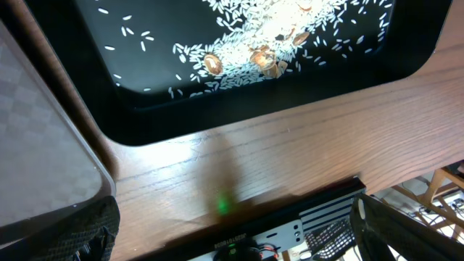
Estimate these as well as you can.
The black tray near (141, 117) lies ahead of the gripper tips, along the gripper axis, by 116 mm.
The black tray near (141, 117) lies to the gripper's left.
